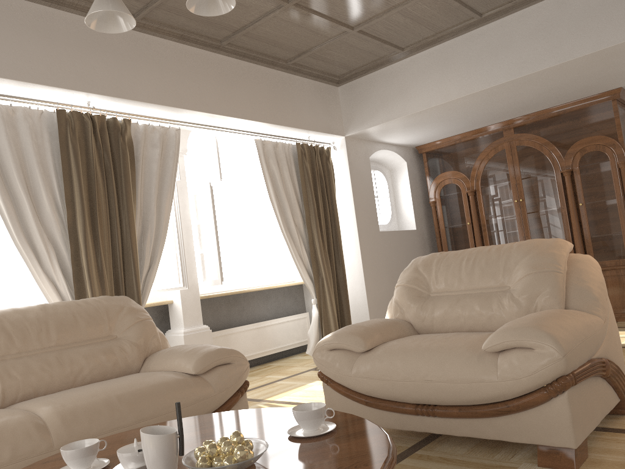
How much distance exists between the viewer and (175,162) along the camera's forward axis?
4394 millimetres

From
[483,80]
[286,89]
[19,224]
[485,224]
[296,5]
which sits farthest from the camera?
[485,224]

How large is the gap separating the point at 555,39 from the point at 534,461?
3.53 m

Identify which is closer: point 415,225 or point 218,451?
point 218,451

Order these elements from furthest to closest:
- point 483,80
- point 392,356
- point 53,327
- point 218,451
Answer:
1. point 483,80
2. point 53,327
3. point 392,356
4. point 218,451

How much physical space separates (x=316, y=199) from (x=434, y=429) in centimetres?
336

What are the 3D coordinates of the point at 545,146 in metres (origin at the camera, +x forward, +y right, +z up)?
(5.88, 2.54, 0.95)

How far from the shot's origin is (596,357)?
239 cm

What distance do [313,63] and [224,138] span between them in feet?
3.72

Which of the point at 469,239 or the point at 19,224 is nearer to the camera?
the point at 19,224

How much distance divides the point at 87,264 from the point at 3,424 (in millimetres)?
1656

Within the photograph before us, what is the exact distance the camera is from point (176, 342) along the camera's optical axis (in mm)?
4642

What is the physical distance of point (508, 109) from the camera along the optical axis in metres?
5.62

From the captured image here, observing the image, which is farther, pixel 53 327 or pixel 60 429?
pixel 53 327

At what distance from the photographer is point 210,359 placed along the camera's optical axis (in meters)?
2.74

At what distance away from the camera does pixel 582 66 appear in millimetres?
4564

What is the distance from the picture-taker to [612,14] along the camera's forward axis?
13.6 feet

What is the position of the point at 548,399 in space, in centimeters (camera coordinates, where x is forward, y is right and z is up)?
(210, 92, -64)

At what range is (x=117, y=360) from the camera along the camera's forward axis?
2.88 m

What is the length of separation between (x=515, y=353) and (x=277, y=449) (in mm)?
1129

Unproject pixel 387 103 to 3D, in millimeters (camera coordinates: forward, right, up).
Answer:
(5508, 767, 1332)

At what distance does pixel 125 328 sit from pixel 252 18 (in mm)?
2580

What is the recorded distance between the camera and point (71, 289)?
11.9 ft
